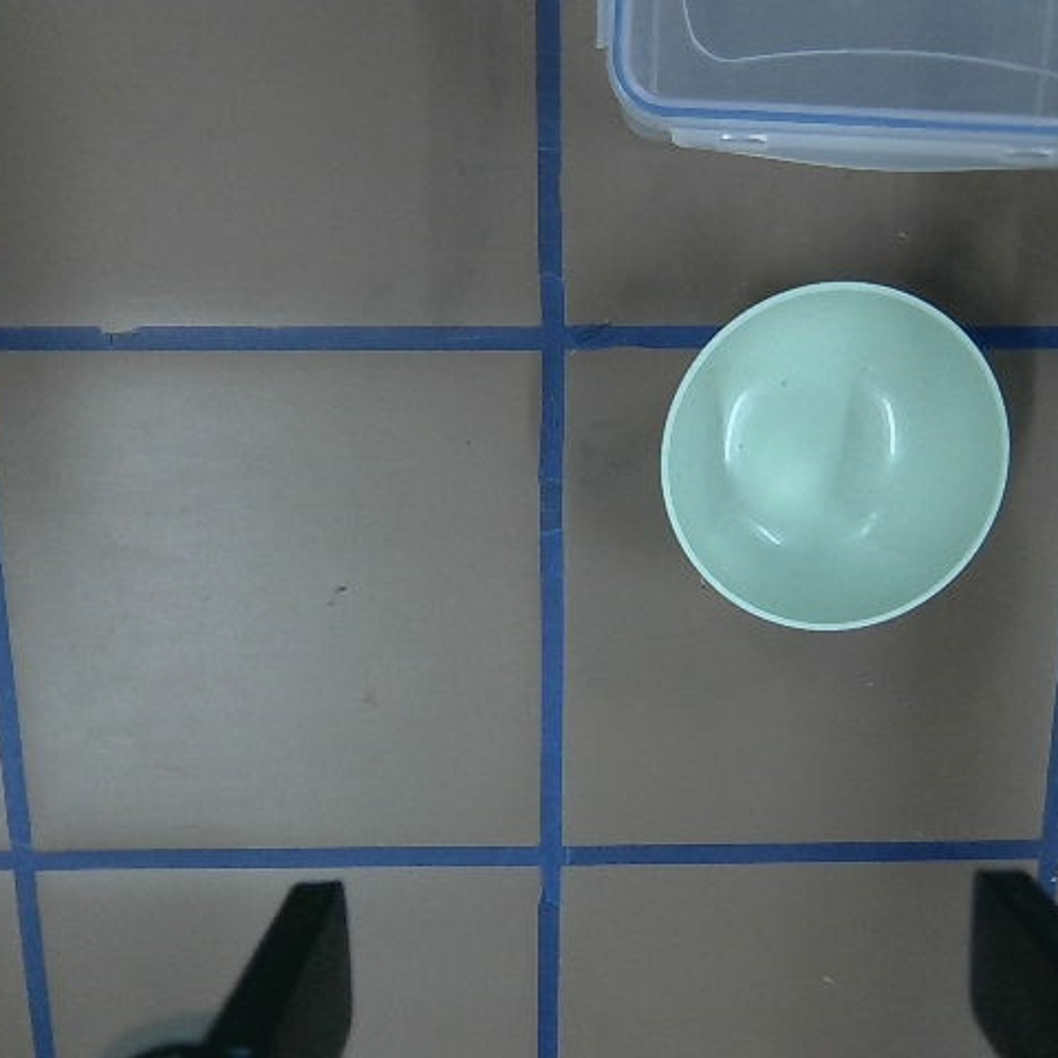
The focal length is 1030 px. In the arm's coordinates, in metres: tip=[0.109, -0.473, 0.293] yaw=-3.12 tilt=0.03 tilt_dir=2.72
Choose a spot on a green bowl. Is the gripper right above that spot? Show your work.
Green bowl: pixel (836, 455)
Where the gripper would land: (590, 577)
Gap right in the image ≈ 0.107 m
Gap up in the image ≈ 0.053 m
Image right, in the arm's axes = (cos(yaw), sin(yaw)) = (cos(-3.12), sin(-3.12)) = (-1.000, -0.022)
Image up, in the arm's axes = (-sin(yaw), cos(yaw)) = (0.022, -1.000)
Move = gap right × image right + gap up × image up = 0.107 × (-1.000, -0.022) + 0.053 × (0.022, -1.000) = (-0.106, -0.055) m
Goal = tip + move = (0.109, -0.473) + (-0.106, -0.055) = (0.003, -0.528) m
Distance to move = √((-0.106)² + (-0.055)²) = 0.119 m
Lined up (within 0.02 m)? 0.119 ≥ 0.02, so no
